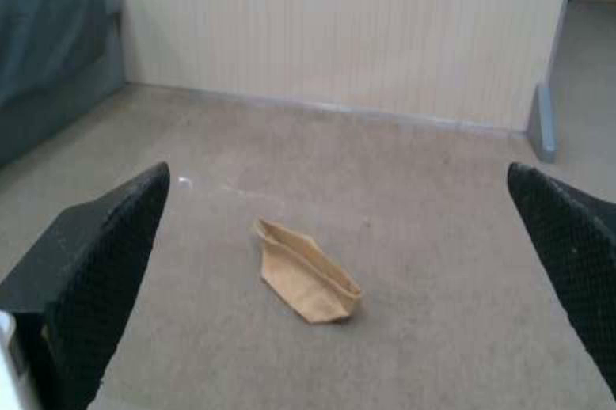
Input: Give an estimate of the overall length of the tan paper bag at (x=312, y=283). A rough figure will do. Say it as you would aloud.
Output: twenty-one centimetres
